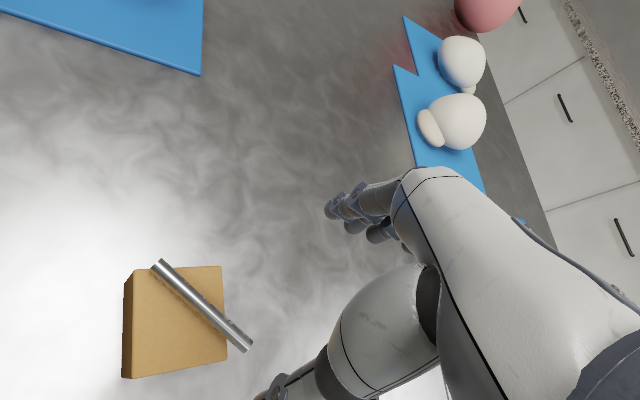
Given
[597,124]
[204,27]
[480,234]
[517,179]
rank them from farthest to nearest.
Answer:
[597,124], [517,179], [204,27], [480,234]

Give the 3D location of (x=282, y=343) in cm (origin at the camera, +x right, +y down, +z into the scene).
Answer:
(-5.2, 19.7, 47.5)

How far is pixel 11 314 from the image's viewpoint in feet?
1.089

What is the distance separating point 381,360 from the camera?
0.097 metres

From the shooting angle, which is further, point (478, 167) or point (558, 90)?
point (558, 90)

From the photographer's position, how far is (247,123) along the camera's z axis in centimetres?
58.4

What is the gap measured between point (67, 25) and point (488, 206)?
57.7cm

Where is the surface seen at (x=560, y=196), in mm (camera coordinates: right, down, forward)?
(1952, -28, 2803)

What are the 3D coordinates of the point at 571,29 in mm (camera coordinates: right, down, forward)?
(2114, -1433, 2903)

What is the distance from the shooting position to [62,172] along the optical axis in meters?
0.401

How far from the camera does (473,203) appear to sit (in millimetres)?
107

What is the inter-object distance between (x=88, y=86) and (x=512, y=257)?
1.764 ft

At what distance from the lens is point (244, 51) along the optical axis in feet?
2.111

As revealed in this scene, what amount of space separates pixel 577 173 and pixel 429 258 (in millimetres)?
3310

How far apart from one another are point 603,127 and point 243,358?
3.231m

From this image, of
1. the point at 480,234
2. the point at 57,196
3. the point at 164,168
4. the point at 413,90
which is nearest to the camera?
the point at 480,234

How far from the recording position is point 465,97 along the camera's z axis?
85.4 cm

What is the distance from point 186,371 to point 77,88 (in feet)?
1.246

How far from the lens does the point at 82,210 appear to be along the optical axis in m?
0.398

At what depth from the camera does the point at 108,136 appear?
446 millimetres

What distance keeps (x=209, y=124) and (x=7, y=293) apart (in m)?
0.320

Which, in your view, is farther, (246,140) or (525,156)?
(525,156)

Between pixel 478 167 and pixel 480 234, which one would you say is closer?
pixel 480 234
